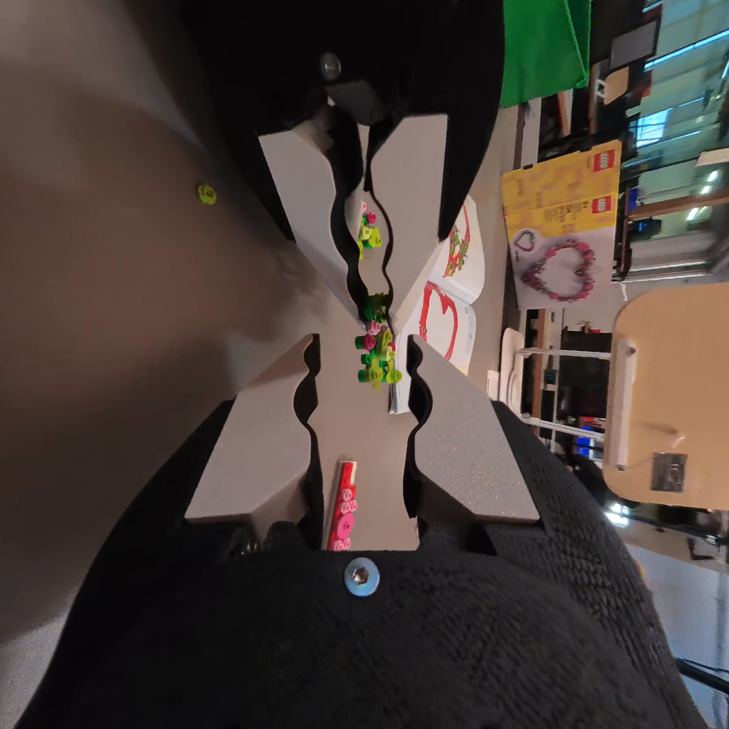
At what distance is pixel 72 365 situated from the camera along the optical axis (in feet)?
0.34

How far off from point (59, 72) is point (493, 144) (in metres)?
0.48

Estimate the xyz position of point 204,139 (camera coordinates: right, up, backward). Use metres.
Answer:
(-0.069, 0.097, -0.131)

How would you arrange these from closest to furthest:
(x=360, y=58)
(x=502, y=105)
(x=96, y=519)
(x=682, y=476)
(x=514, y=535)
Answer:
(x=514, y=535)
(x=360, y=58)
(x=96, y=519)
(x=502, y=105)
(x=682, y=476)

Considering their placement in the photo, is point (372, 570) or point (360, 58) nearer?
point (372, 570)

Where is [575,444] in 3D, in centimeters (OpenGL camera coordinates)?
(224.8, -85.0, -325.4)

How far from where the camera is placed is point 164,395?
12.5 centimetres

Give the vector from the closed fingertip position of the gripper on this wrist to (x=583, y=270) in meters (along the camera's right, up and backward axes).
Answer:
(0.353, 0.137, -0.339)

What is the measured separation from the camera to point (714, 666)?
4.47 meters

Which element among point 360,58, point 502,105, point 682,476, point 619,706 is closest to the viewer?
point 619,706

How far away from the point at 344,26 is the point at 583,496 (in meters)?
0.13

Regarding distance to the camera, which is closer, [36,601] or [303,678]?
[303,678]

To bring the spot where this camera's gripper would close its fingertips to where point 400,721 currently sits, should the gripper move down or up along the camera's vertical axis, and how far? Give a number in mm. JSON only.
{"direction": "down", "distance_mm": 57}

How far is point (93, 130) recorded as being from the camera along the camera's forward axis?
0.341ft

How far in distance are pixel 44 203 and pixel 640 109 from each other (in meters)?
7.47

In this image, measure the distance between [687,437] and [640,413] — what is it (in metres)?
0.07

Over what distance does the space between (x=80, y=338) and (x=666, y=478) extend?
706 millimetres

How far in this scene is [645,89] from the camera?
14.393ft

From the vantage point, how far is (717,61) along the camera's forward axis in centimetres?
425.0

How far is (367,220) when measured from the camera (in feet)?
0.70

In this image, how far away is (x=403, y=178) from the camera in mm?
105

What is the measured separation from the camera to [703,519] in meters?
1.25

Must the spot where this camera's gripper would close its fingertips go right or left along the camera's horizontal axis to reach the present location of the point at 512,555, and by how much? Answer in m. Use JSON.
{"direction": "right", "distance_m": 0.028}

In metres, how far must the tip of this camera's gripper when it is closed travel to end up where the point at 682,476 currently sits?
0.61

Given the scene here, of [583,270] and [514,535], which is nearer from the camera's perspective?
[514,535]

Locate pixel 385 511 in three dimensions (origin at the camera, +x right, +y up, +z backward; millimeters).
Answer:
(18, -126, -261)

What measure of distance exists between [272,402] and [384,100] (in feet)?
0.32
